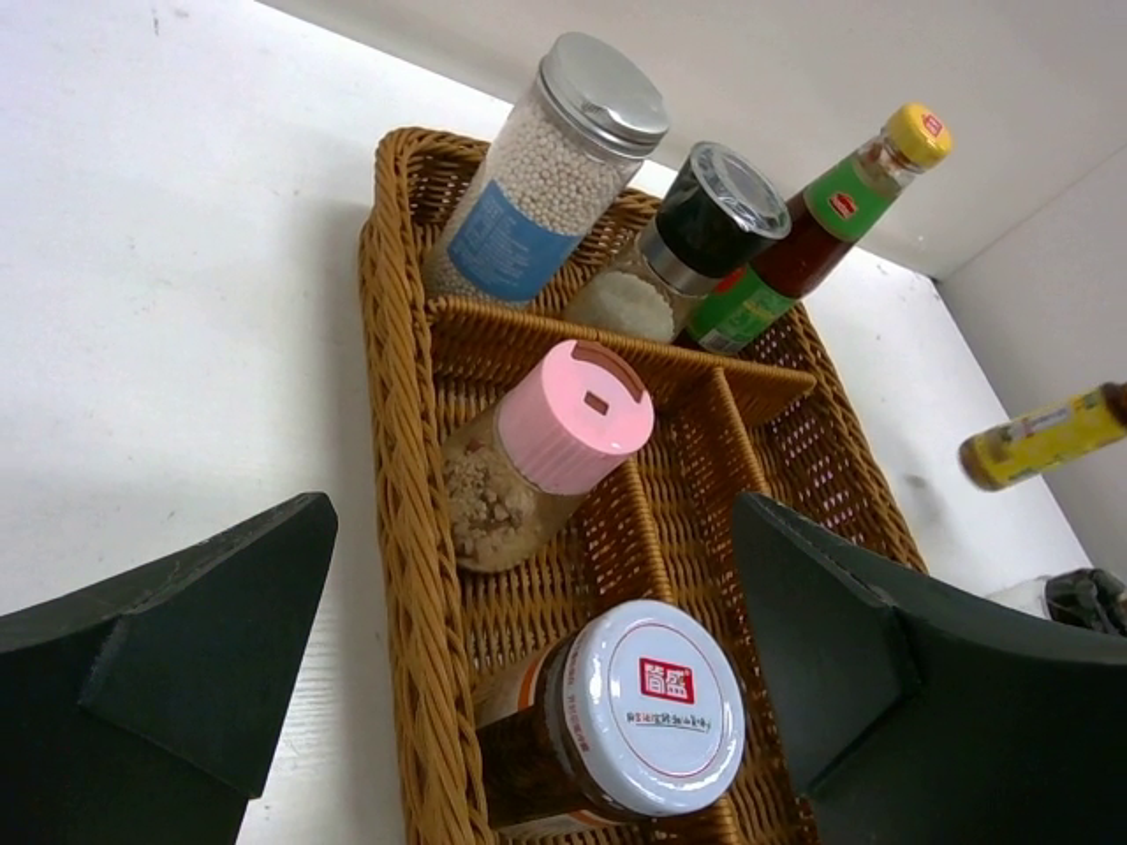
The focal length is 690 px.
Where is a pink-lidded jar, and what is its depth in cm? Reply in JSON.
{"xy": [522, 465], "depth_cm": 24.4}
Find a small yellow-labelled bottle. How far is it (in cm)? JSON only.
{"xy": [1046, 439], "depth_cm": 46.0}
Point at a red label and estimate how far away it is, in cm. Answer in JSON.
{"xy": [666, 682], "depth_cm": 20.9}
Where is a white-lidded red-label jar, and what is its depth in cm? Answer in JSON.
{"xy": [617, 729], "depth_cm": 19.3}
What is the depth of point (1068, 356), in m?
0.738
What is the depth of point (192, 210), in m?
0.338
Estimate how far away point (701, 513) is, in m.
0.389
